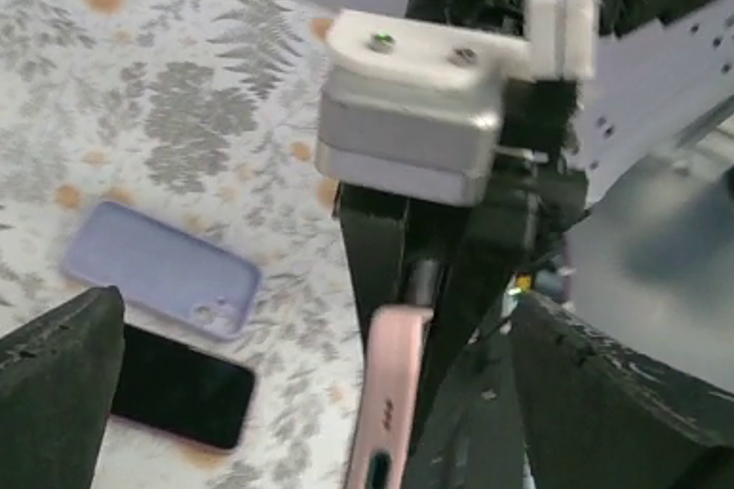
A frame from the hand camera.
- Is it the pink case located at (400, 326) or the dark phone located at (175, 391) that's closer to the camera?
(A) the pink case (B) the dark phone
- A
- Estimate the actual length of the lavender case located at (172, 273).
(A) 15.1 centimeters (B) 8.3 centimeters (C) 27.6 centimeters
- A
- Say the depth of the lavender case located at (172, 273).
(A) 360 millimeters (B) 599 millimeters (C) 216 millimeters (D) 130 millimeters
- B
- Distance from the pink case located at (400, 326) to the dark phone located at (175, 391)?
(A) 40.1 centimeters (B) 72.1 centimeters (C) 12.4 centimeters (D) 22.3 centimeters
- A
